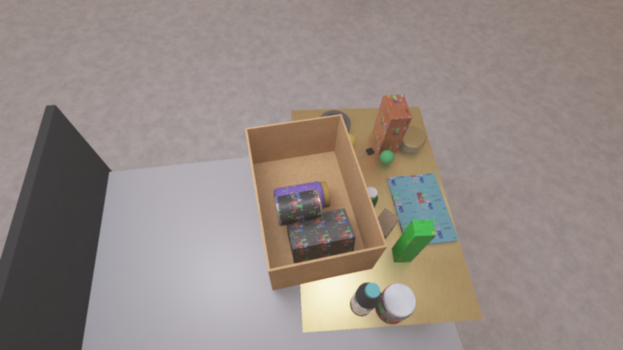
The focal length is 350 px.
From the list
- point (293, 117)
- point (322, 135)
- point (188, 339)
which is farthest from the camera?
point (293, 117)

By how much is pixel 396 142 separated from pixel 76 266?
881 mm

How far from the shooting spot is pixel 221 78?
240.1 cm

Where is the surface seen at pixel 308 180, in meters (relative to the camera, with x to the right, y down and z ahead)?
(-0.009, 0.015, 1.027)

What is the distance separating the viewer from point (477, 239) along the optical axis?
1.87m

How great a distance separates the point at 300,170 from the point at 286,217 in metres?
0.24

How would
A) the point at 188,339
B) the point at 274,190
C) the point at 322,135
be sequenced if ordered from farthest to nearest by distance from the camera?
the point at 322,135
the point at 274,190
the point at 188,339

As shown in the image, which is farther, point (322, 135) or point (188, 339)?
point (322, 135)

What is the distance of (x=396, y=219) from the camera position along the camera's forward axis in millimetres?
892

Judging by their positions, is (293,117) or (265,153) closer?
(265,153)

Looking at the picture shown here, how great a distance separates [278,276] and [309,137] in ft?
1.33

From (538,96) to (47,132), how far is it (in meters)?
2.77

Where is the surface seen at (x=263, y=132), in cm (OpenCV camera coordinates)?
(-12.7, -11.2, 93.2)

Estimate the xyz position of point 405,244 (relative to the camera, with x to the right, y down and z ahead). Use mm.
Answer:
(219, 161, 815)

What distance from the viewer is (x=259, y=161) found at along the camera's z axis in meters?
1.04

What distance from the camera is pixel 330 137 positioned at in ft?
3.33

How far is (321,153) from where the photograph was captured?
1078 millimetres

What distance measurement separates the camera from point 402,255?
86.1cm

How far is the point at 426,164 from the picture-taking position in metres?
1.08

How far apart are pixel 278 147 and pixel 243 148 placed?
115.5 cm

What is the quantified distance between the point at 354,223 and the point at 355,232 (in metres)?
0.02

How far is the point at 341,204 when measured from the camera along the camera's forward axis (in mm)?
990
